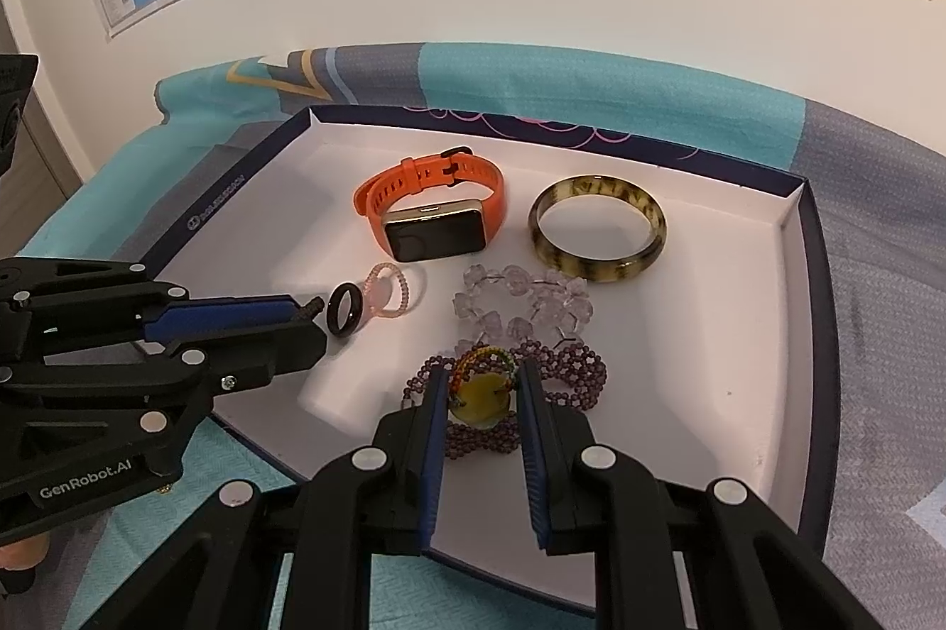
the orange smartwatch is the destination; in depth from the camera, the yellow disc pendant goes farther
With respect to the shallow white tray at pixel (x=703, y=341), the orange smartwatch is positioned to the left in the frame.
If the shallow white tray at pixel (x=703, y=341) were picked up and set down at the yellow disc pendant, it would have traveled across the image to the left.
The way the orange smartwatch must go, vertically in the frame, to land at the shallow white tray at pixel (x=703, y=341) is down.
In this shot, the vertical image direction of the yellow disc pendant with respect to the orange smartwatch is down.
